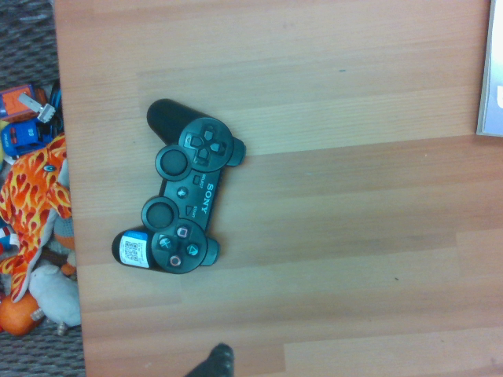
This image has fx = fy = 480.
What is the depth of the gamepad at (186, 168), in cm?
38.5
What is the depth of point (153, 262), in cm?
38.0
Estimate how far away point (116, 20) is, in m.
0.420
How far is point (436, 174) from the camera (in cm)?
41.7
